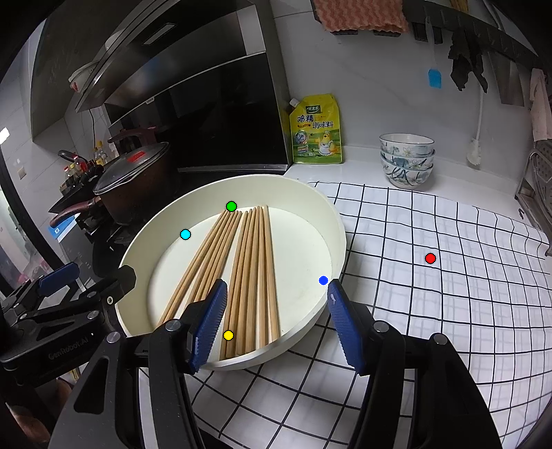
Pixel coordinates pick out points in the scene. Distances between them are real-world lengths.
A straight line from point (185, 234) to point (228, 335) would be 21 cm long.
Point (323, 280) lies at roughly 24 cm from the camera.
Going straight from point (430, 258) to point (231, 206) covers 34 cm.
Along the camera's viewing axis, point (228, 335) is 20 cm out.
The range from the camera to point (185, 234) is 35 cm.
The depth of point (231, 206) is 37 cm.
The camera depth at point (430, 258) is 25 cm.
